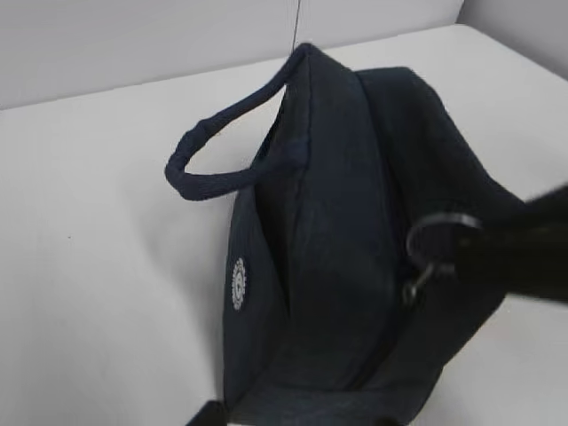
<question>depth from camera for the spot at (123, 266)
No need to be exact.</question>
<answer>0.35 m, roughly.</answer>
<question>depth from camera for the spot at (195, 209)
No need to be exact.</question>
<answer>0.39 m, roughly.</answer>
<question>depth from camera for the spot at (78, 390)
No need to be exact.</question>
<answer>0.30 m, roughly.</answer>
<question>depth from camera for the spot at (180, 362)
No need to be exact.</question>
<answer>0.31 m, roughly.</answer>
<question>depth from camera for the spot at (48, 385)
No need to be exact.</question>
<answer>0.30 m, roughly.</answer>
